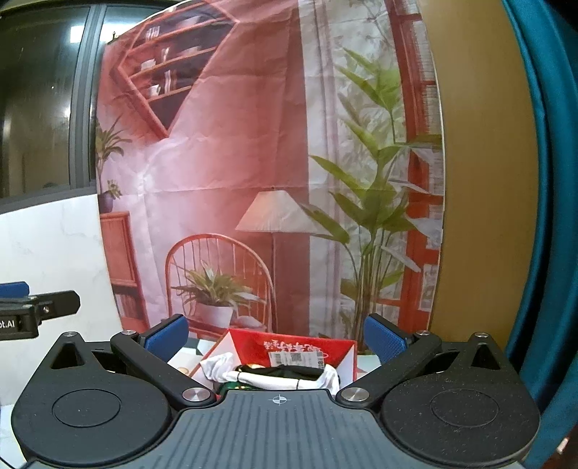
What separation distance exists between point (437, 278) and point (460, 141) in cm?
41.8

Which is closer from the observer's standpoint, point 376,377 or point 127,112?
point 376,377

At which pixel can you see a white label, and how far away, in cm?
(296,359), 61.7 cm

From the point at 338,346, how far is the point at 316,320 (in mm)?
278

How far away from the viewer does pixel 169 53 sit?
72.7cm

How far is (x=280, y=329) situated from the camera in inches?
35.44

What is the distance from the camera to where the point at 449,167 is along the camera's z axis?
0.63m

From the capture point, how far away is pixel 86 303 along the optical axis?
43.26 inches

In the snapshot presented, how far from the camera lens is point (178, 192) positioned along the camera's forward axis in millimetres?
855

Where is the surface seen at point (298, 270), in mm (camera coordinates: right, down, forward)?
(62, 59, 830)

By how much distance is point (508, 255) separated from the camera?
532mm

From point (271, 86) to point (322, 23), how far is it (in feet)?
0.91

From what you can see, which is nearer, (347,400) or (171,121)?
(347,400)

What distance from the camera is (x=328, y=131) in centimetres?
70.1

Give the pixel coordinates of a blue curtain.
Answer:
[541, 216]

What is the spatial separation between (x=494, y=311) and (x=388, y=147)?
568mm

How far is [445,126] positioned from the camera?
0.60 meters

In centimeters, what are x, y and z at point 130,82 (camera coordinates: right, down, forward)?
(-57.9, -66.6, 78.8)

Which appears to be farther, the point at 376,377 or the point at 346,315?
the point at 346,315
